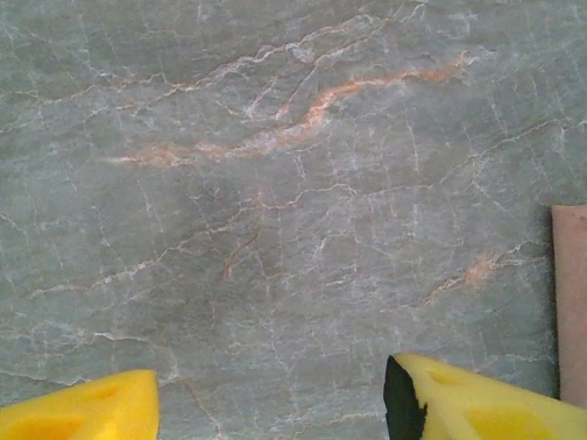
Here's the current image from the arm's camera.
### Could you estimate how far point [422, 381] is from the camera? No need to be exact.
The camera is 0.08 meters from point [422, 381].

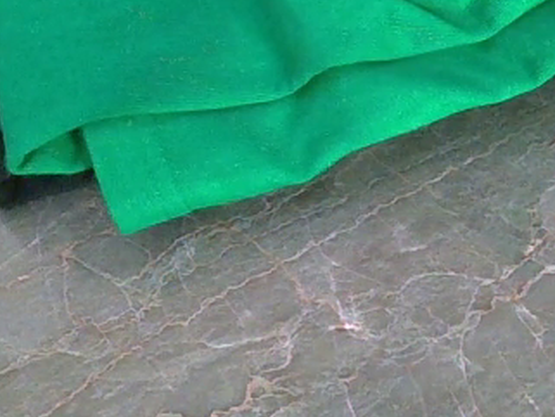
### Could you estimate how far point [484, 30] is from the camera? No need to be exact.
The camera is 0.18 meters from point [484, 30].

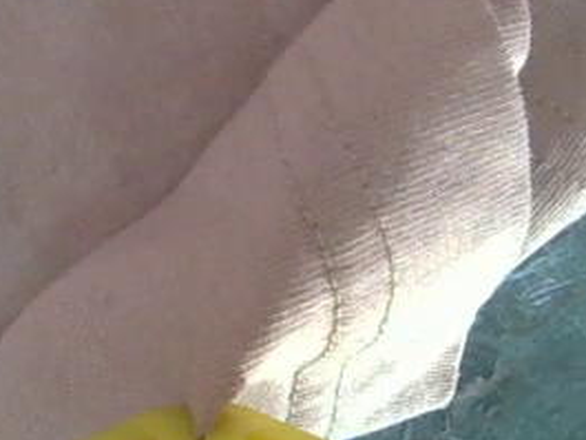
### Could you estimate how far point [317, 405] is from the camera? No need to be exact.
The camera is 0.12 meters from point [317, 405].

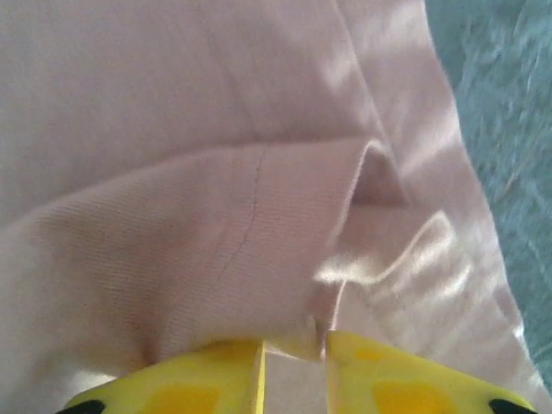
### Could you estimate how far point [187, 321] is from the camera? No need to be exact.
The camera is 0.10 meters from point [187, 321].

